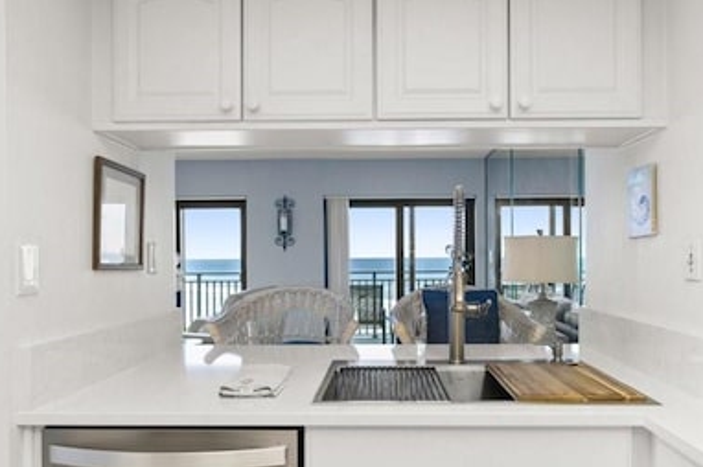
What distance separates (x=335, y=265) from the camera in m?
7.95

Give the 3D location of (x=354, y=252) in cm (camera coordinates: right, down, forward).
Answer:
(4, 24, 808)

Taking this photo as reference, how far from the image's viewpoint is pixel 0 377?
5.06ft

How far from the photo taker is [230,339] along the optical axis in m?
3.32

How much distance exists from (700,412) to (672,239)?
518 millimetres

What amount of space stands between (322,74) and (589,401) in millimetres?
1138

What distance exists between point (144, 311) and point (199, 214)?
5.95m

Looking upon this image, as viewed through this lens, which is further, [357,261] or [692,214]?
[357,261]

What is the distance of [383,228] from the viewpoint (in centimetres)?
808

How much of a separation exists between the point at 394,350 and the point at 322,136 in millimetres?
884

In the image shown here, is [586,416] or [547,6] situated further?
[547,6]

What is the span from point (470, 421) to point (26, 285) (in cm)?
108

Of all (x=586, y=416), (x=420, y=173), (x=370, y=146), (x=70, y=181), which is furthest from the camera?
(x=420, y=173)

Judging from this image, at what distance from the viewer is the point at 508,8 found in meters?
1.93

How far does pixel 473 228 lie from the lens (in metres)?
7.88

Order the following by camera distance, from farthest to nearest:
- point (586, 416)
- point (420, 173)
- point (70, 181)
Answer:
point (420, 173) → point (70, 181) → point (586, 416)

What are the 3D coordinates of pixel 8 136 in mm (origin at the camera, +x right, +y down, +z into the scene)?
(-778, -218, 1568)

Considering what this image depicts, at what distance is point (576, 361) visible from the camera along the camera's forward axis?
86.3 inches

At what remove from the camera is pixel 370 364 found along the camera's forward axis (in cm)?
224

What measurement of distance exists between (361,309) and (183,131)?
20.4 feet

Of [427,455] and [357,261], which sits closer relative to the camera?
[427,455]

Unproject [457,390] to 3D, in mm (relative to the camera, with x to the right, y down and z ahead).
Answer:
(346, 512, 2167)

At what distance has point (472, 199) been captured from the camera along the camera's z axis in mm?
7827
